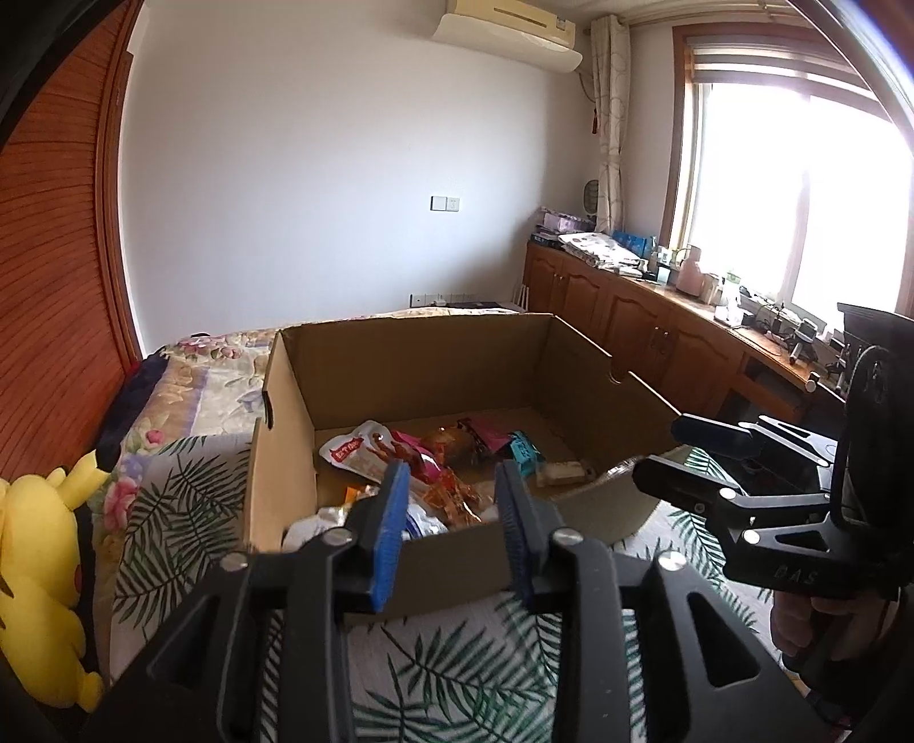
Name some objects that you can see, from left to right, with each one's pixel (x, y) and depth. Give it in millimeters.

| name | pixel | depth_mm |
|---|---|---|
| white red snack package | [366, 451] | 323 |
| teal snack package | [522, 450] | 348 |
| brown cardboard box | [536, 375] | 425 |
| wooden cabinet | [544, 266] | 1995 |
| wooden cabinet | [634, 320] | 1430 |
| pink thermos | [690, 279] | 1334 |
| wooden cabinet | [697, 365] | 1139 |

